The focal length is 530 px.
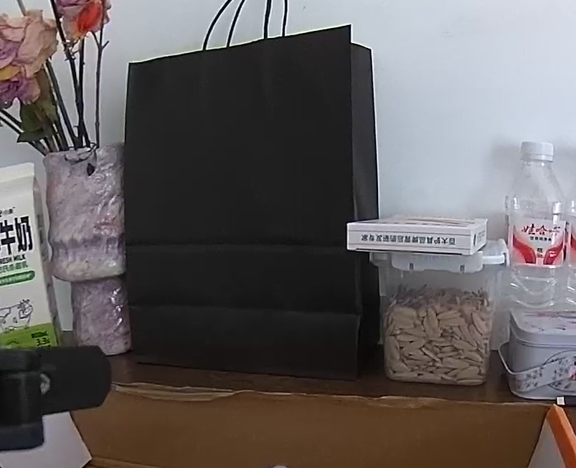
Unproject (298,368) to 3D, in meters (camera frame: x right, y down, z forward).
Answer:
(0.010, 0.128, 0.501)

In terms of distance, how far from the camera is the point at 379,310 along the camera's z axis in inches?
20.56

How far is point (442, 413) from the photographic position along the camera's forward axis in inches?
10.51

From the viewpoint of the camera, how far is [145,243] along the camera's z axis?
1.816 feet

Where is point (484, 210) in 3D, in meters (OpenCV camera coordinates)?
(0.206, -0.030, 0.541)

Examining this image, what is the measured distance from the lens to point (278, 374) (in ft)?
1.667

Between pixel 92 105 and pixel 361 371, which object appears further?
pixel 92 105

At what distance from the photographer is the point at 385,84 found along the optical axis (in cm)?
55.9

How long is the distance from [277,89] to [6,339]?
405mm

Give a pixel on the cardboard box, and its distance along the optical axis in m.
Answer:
[326, 446], 0.289 m

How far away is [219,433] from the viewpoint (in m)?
0.309

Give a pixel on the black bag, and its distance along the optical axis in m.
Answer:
[250,209], 0.508 m

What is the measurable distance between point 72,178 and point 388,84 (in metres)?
0.353

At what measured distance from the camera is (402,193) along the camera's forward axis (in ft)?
1.865

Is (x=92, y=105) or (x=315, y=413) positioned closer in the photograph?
(x=315, y=413)

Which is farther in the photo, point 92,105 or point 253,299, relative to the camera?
point 92,105

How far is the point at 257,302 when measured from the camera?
1.678ft

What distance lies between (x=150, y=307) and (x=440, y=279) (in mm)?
303
